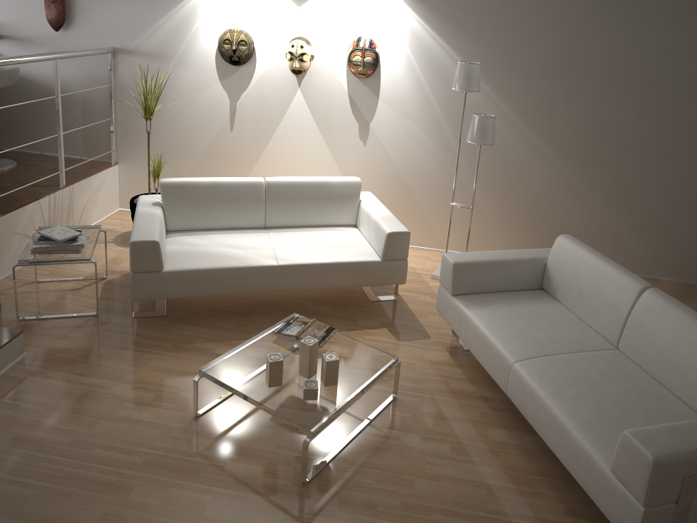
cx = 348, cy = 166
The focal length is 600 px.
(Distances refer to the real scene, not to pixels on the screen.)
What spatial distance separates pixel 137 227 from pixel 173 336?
2.31 feet

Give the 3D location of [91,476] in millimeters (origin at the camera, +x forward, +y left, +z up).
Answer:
(2515, 1084, -1308)

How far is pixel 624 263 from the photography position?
4.94 metres

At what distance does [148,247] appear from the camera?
3.51 metres

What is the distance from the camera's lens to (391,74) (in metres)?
4.88

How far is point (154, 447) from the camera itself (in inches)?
106

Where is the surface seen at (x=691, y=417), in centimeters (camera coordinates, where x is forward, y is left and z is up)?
(255, -147, -107)

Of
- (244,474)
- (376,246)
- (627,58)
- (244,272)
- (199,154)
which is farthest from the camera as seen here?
(199,154)

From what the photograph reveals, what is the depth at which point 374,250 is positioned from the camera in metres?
4.11

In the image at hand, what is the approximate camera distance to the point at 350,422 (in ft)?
9.70

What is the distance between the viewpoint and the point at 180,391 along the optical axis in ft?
10.2

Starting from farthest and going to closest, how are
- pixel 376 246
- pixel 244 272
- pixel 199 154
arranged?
1. pixel 199 154
2. pixel 376 246
3. pixel 244 272

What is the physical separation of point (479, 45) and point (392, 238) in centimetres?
179

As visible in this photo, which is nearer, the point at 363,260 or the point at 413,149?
the point at 363,260

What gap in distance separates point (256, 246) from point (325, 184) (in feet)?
2.46

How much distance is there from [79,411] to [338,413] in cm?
129

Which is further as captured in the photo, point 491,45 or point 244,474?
point 491,45

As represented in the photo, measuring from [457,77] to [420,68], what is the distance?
2.12 feet

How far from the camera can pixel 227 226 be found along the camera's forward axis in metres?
4.24

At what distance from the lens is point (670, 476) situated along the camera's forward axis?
2.06 meters

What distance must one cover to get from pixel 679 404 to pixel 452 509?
3.61 feet

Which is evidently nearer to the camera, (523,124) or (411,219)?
(523,124)

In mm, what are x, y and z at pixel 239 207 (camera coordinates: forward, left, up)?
(4247, 778, -294)
